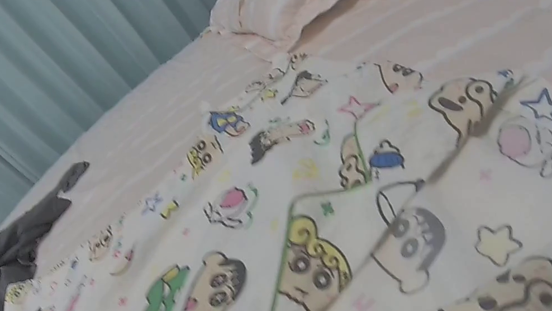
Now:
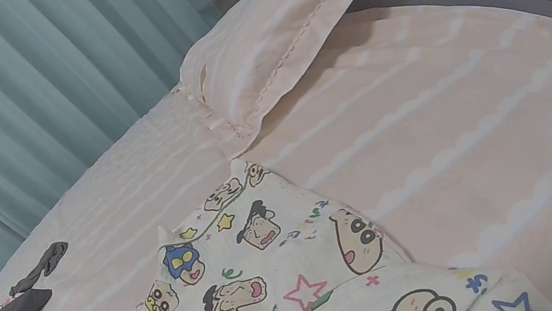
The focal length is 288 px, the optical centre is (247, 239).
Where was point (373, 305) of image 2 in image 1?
[422, 95]
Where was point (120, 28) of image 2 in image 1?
out of view
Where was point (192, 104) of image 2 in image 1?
[225, 36]
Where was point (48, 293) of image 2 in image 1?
[68, 202]
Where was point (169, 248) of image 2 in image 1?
[213, 113]
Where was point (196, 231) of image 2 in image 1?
[238, 107]
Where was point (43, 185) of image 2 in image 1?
[58, 132]
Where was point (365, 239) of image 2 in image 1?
[406, 73]
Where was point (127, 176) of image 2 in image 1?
[156, 100]
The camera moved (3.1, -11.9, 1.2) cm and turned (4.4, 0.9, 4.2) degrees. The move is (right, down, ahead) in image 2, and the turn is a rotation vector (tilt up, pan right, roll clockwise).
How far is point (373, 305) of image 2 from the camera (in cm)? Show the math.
Same point in image 1: (422, 95)
Lens distortion: too large to triangulate
Depth by eye ≈ 14.4 cm
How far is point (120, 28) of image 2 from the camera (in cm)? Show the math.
Same point in image 1: out of view, so can't triangulate
Depth by eye ≈ 110.9 cm
